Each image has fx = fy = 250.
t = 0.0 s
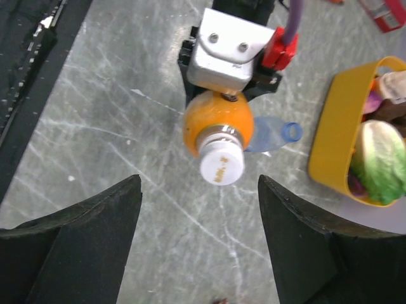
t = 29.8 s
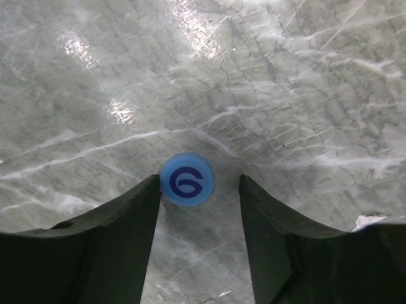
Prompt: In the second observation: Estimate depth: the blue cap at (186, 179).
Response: 144 mm.

